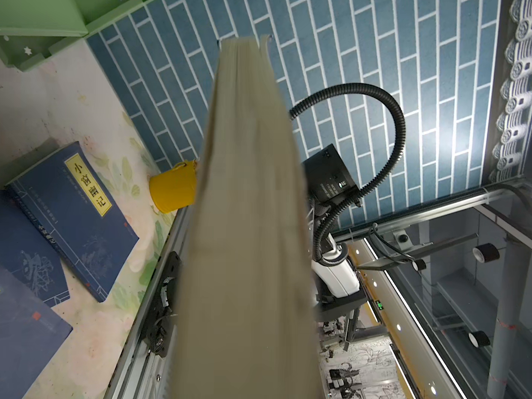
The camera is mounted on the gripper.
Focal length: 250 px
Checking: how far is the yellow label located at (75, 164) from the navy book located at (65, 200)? 5.8 cm.
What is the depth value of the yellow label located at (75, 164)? 36.9 cm.
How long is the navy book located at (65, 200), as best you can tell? 18.1 cm.
